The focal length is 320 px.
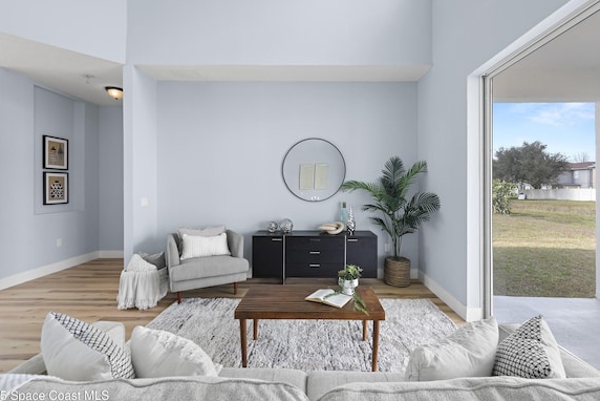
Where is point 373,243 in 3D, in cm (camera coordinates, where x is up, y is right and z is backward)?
(-52, 91, -397)

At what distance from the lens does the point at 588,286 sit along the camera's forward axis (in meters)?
1.91

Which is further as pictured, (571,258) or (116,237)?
(116,237)

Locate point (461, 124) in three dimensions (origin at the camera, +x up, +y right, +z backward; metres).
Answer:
(0.74, 1.56, -3.09)

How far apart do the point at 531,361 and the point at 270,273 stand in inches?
128

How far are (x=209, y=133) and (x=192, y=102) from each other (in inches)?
18.9

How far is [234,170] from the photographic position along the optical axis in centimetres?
438

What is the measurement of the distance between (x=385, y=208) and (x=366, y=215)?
0.89 feet

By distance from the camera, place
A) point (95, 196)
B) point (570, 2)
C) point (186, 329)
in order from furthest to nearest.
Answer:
point (95, 196) → point (186, 329) → point (570, 2)

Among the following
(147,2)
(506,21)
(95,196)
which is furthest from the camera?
(95,196)

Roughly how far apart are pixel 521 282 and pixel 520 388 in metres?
2.20

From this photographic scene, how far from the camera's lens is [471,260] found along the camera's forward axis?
119 inches

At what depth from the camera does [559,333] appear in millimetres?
2158

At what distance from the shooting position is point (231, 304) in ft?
11.2

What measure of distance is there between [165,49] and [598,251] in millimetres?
4346

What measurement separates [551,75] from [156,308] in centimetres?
397

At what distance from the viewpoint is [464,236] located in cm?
307

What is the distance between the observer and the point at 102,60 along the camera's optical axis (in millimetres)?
3603

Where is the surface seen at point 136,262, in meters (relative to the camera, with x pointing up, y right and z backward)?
(-0.66, -1.72, -3.44)

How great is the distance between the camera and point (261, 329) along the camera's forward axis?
2.83 meters

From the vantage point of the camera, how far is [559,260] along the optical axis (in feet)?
7.07

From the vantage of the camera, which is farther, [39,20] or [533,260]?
[39,20]

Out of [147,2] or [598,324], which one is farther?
[147,2]
